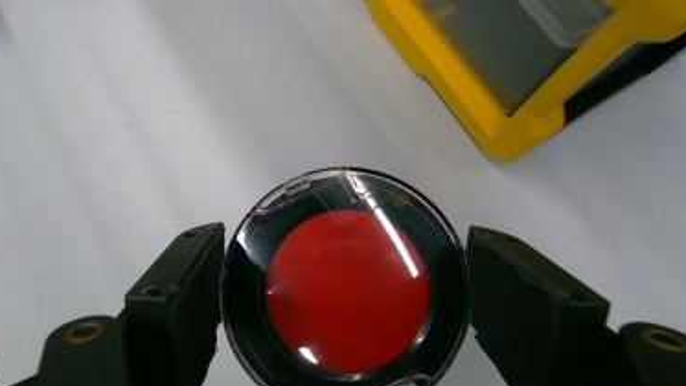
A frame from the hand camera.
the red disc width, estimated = 33 mm.
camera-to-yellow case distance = 124 mm.
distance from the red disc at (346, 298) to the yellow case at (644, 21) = 131 mm.
